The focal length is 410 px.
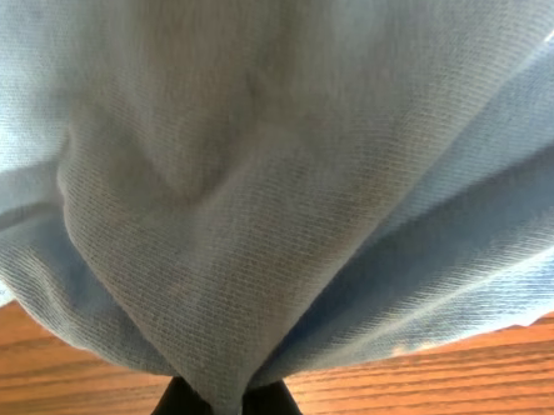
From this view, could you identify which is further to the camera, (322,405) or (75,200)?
(322,405)

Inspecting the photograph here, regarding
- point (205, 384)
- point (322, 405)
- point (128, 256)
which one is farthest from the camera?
point (322, 405)

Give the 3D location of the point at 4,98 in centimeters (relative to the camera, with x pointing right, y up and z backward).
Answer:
(-6.4, 2.6, -8.9)

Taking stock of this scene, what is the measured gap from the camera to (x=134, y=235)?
0.09 m

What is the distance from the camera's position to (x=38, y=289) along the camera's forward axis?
3.87 inches

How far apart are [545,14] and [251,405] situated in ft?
0.32

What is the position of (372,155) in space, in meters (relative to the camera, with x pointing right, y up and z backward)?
(0.022, 0.012, -0.098)

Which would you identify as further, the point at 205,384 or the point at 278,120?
the point at 278,120

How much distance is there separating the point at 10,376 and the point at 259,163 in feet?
0.43

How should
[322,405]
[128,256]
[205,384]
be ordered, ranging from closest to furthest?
[205,384] → [128,256] → [322,405]

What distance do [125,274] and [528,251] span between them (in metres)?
0.10

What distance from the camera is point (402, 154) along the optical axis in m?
0.10

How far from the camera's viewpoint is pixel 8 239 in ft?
0.33

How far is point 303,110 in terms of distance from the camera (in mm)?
96

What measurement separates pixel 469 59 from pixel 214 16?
5.6 centimetres

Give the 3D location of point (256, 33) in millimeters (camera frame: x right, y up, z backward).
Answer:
(-5, 38, -89)

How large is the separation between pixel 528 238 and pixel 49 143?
12.2 centimetres

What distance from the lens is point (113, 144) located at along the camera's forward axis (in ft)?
0.31

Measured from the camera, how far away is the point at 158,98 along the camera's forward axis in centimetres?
9.1

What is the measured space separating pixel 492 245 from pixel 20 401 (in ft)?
0.58

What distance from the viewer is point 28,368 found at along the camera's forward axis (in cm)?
14.1

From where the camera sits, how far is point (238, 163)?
0.10 m
